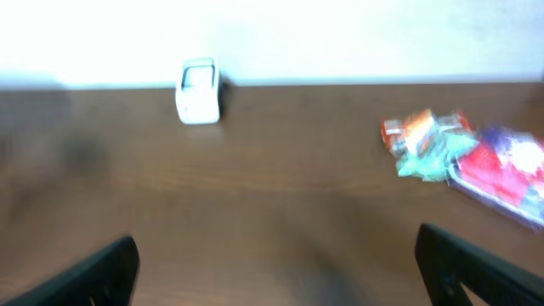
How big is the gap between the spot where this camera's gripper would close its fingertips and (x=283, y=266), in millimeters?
283

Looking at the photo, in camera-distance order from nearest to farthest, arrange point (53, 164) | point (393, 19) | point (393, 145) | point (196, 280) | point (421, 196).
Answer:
point (196, 280) → point (421, 196) → point (393, 145) → point (53, 164) → point (393, 19)

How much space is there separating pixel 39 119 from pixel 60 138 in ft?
0.417

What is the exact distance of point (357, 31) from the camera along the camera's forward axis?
590mm

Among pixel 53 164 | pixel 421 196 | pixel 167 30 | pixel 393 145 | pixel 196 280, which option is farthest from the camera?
pixel 167 30

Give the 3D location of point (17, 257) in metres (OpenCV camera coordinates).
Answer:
(-0.359, 0.151, 0.389)

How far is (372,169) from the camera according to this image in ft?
1.526

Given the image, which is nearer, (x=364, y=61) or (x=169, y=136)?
(x=169, y=136)

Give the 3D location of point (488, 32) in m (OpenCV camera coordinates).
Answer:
(0.455, -0.248, 0.567)

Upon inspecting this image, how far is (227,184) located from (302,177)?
0.412 ft

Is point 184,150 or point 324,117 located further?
point 324,117

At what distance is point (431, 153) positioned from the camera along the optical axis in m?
0.432

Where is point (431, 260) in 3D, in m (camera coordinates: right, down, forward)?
(0.051, 0.034, 0.085)

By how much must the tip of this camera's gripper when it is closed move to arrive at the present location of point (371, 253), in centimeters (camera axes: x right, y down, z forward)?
(13.4, 9.8, 26.3)

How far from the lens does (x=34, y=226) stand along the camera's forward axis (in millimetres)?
427

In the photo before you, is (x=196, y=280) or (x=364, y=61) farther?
(x=364, y=61)

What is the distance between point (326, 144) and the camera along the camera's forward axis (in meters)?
0.518

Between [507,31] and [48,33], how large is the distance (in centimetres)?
102.9

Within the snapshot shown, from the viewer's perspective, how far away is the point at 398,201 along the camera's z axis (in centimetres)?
41.5

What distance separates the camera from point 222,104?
645mm

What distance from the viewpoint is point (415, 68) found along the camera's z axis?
2.076ft

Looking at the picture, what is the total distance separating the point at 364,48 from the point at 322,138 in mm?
248

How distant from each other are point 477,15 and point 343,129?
1.164ft

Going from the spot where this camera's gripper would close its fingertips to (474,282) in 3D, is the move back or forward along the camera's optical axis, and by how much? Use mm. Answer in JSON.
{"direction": "back", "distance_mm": 27}

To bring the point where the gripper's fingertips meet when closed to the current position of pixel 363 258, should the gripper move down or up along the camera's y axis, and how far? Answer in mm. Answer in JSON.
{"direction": "down", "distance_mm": 103}

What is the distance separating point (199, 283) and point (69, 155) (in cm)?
40.1

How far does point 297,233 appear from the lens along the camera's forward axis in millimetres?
387
